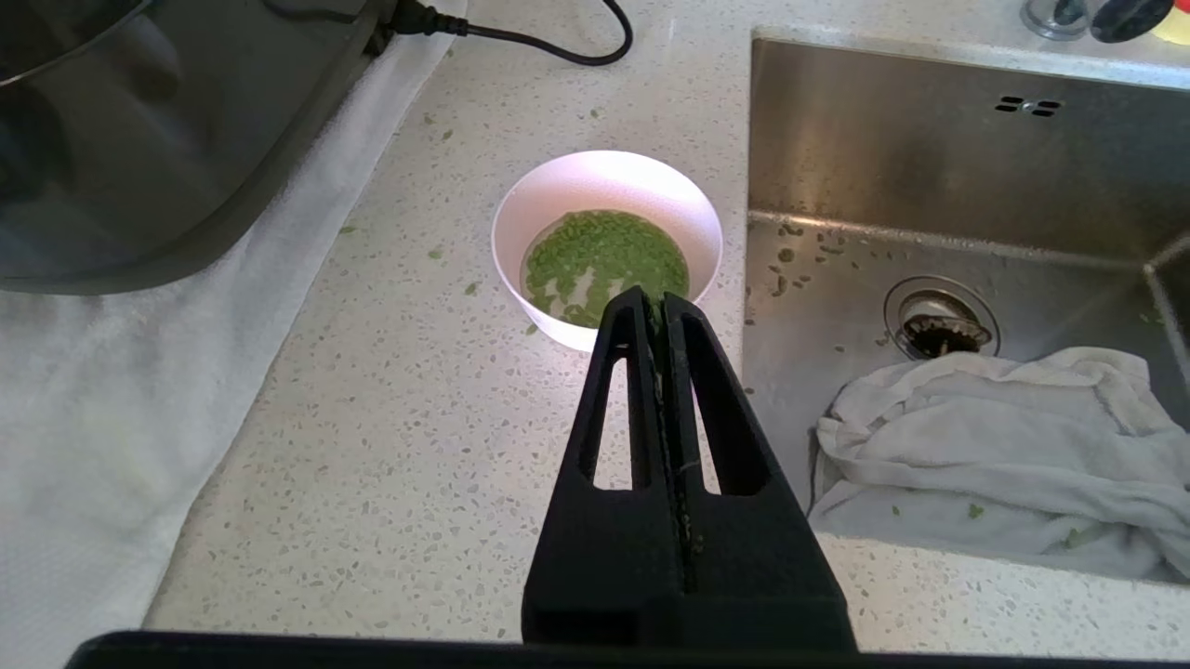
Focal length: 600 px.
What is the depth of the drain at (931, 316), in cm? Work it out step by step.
True size ≈ 11.4 cm
Opposite edges: (885, 319), (991, 314)
Apparent size = √((991 − 885)² + (319 − 314)²) = 106 px
Distance from the camera = focal length × true size ÷ apparent size = 600 × 11.4 ÷ 106 = 64.5 cm
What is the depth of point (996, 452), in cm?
52.9
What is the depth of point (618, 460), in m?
0.302
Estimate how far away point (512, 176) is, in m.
0.394
